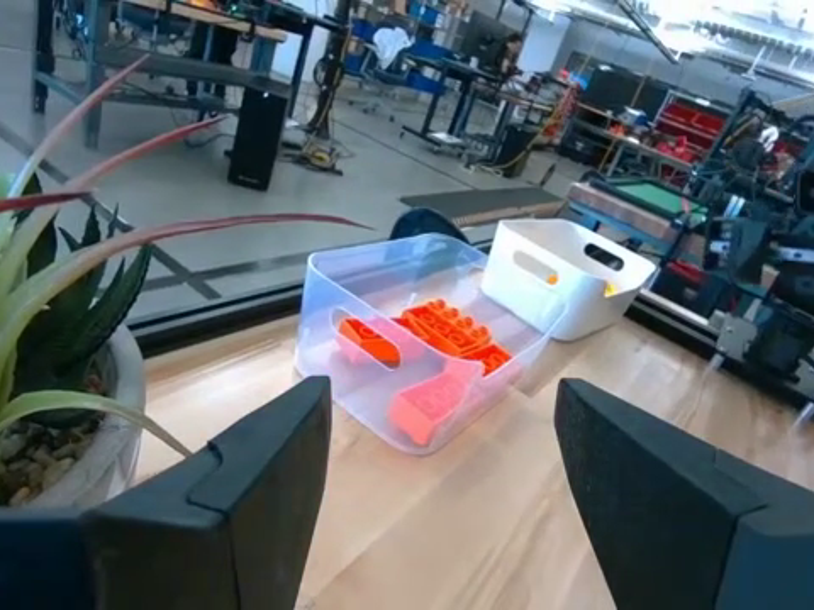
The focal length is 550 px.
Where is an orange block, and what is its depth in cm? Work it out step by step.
Position in the image: (424, 405)
Endpoints: (409, 388), (446, 418)
Size in pixels = sqrt((446 - 409)^2 + (418 - 388)^2) = 48 px
True size: about 2.9 cm
Distance = focal length * true size / size in pixels = 550 * 2.9 / 48 = 33.2 cm
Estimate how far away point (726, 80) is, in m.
4.09
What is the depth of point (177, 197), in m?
2.93
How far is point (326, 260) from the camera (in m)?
0.37
